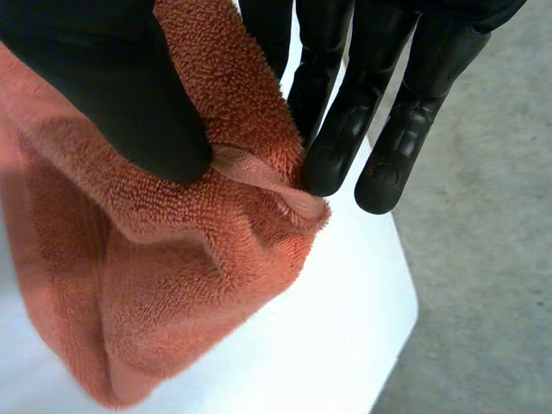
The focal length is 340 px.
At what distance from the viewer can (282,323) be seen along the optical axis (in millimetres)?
380

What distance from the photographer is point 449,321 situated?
0.694 metres

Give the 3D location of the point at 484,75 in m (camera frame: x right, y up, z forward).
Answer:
(0.354, 0.216, 0.563)

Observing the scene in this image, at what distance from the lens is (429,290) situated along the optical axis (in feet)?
2.312

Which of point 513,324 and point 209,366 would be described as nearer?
point 209,366

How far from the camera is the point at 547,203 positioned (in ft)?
1.816

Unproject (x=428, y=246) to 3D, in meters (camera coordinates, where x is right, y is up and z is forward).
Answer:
(0.314, -0.085, 0.685)

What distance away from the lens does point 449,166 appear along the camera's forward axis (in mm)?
628

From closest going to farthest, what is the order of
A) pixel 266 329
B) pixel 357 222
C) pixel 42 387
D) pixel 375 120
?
pixel 42 387 → pixel 266 329 → pixel 357 222 → pixel 375 120

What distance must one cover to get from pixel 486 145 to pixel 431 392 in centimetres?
55.1

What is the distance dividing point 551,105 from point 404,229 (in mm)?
320

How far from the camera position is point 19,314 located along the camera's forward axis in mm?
208

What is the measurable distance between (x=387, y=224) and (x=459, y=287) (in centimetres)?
18.6

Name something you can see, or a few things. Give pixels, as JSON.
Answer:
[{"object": "orange towel", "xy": [172, 276]}]

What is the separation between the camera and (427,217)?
0.673 metres

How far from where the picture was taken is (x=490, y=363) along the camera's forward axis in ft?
2.183

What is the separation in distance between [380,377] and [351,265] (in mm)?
180

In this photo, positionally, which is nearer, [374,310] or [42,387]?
[42,387]
